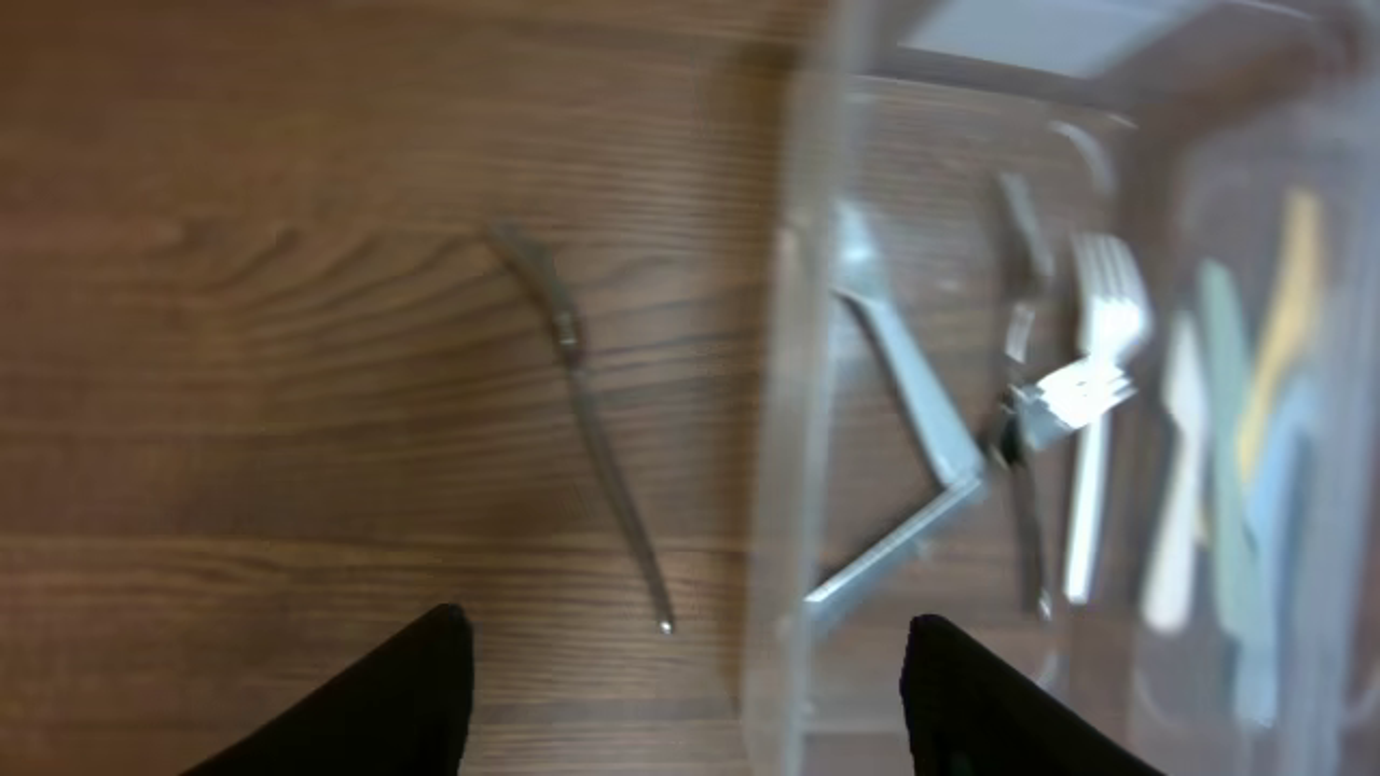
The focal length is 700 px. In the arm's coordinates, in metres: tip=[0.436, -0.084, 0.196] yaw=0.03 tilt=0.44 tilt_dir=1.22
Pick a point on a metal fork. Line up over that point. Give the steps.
Metal fork: at (1118, 320)
Going straight down, the gripper lands at: (606, 446)
Error right in the picture: about 0.238 m
Error up in the picture: about 0.057 m
Picture right, in the arm's axes = (cos(yaw), sin(yaw)) = (cos(0.03), sin(0.03)) = (1.000, 0.030)
Picture up, in the arm's axes = (-sin(yaw), cos(yaw)) = (-0.030, 1.000)
Move = error right * picture right + error up * picture up = 0.238 * (1.000, 0.030) + 0.057 * (-0.030, 1.000) = (0.236, 0.064) m
Goal = tip + move = (0.436, -0.084) + (0.236, 0.064) = (0.672, -0.020) m
Length of the move = sqrt(0.236^2 + 0.064^2) = 0.245 m
Lined up before the move (within 0.02 m)? 0.245 >= 0.02, so no
